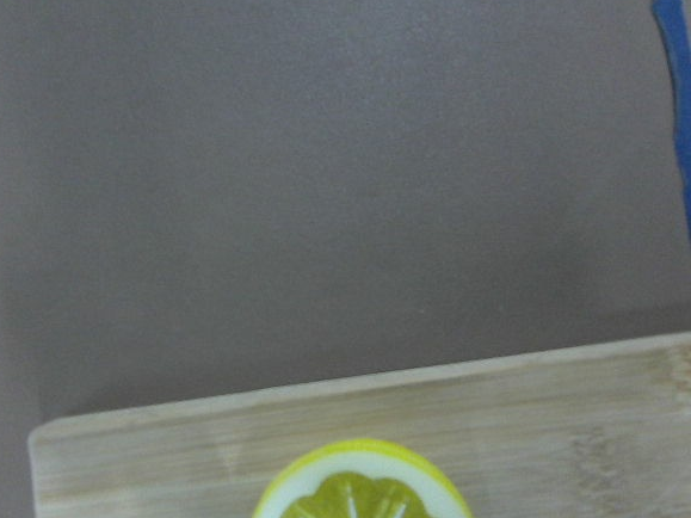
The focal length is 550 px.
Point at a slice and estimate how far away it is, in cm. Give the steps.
Position in the image: (361, 487)
Endpoints: (267, 488), (455, 488)
Apparent span = 455 - 267 = 188 px
True span ≈ 4.2 cm
Depth = focal length · true span / apparent span = 550 · 4.2 / 188 = 12.3 cm
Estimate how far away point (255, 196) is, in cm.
17.8
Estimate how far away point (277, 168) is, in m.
0.18
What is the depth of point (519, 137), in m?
0.17
